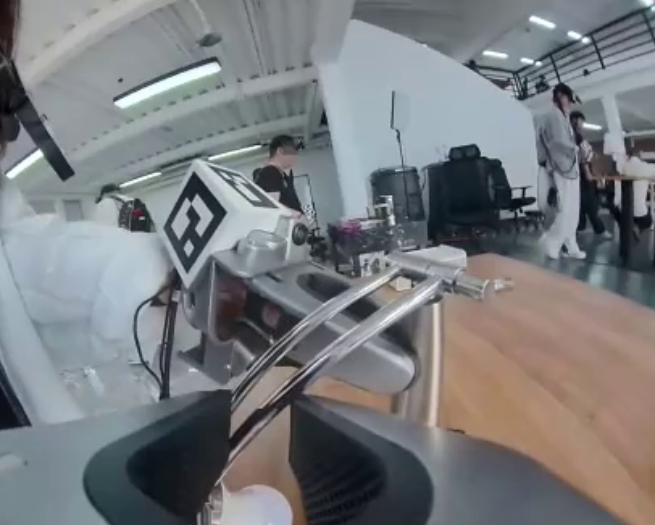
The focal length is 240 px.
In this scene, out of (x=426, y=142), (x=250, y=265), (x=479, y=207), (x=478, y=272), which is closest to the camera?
(x=250, y=265)

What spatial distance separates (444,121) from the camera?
3.331m

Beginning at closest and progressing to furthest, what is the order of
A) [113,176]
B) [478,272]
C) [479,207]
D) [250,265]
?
[250,265], [478,272], [479,207], [113,176]

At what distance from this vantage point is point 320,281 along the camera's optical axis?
18.1 cm

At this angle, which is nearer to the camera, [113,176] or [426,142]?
[426,142]

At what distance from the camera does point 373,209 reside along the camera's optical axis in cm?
229.0

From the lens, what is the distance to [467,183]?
2807mm

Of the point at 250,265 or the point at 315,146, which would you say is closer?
the point at 250,265

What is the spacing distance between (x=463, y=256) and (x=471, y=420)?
0.573 metres

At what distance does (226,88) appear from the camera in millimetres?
2790

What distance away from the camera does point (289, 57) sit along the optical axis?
2.530 meters

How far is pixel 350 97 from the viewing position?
2946mm

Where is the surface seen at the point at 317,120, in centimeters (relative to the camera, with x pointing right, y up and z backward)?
(-10.6, 268.8, -433.3)

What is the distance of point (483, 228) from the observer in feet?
9.676

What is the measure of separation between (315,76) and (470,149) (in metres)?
2.142

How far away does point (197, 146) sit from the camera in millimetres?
4317

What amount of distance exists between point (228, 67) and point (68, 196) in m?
4.881

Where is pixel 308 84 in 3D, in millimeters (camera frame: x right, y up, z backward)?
(-155, 2541, -3110)

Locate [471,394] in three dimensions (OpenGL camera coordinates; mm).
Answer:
(221, -188, -323)

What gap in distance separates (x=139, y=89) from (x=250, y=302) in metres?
2.905

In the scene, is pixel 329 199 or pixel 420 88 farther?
pixel 329 199

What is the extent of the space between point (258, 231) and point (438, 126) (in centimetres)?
408.0

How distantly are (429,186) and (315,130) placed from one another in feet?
8.926
